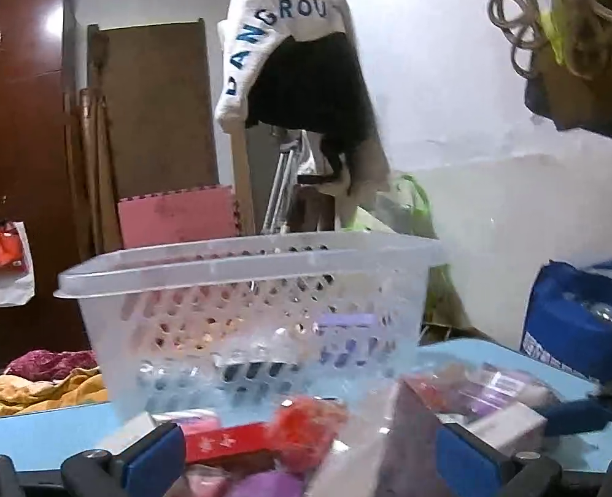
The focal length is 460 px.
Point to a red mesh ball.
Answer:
(308, 429)

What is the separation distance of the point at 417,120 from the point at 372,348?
39.85 inches

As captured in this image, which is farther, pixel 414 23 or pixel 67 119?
pixel 67 119

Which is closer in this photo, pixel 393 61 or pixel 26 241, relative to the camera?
pixel 393 61

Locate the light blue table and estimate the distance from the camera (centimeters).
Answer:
(19,429), 31.0 centimeters

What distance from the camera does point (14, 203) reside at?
6.646 feet

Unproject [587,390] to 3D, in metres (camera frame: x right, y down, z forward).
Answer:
(0.248, 0.115, 0.333)

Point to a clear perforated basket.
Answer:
[247,264]

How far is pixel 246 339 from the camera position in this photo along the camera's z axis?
304mm

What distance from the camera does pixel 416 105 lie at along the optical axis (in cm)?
119.6

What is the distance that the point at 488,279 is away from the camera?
3.323 ft

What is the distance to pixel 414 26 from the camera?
1.141m

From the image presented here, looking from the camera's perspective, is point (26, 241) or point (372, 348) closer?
point (372, 348)

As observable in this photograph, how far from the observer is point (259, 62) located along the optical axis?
3.980 ft

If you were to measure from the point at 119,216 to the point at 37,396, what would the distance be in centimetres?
179.4

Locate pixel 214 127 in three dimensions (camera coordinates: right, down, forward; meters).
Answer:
(-0.595, -0.812, 2.923)

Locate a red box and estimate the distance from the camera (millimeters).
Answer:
(225,442), 208 millimeters

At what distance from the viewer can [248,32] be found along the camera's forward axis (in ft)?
4.026

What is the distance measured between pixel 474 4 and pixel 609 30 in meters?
0.597

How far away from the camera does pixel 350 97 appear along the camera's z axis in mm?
1417

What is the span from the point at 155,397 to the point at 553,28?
577mm
